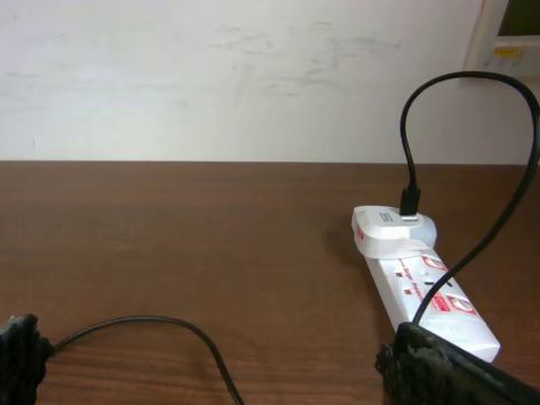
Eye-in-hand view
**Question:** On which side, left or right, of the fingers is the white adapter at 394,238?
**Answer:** Right.

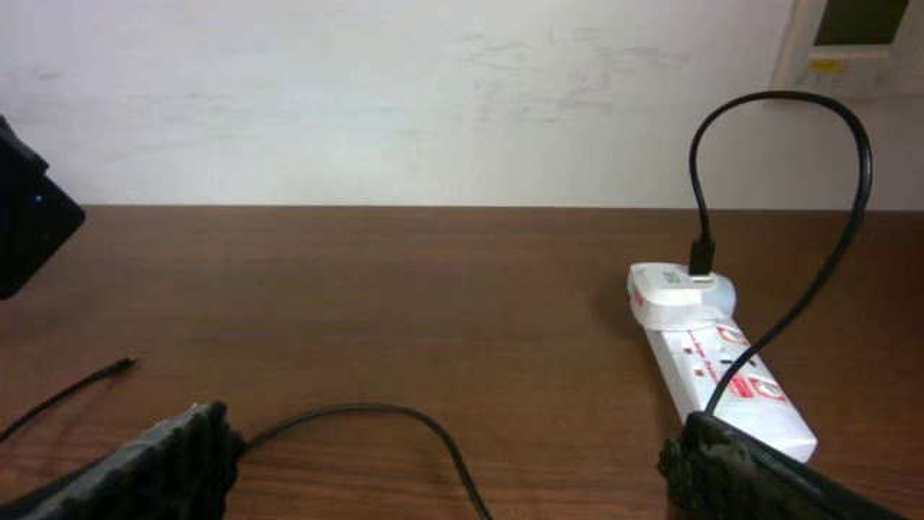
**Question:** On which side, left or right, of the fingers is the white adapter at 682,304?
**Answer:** Right.

